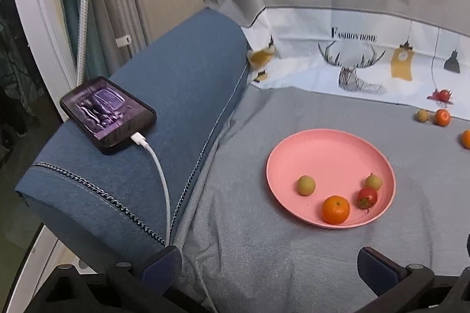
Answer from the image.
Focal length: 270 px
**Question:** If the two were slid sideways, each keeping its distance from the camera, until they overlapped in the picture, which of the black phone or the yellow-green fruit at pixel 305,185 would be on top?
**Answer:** The black phone

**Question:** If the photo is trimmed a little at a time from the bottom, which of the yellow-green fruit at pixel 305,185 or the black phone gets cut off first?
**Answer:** The yellow-green fruit

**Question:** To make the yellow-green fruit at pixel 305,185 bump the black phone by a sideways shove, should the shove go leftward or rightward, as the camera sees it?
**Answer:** Leftward

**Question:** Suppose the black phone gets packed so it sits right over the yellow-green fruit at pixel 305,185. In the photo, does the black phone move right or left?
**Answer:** Right

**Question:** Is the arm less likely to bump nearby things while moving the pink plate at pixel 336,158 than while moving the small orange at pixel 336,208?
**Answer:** No

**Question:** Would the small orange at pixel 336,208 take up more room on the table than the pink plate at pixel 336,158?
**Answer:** No

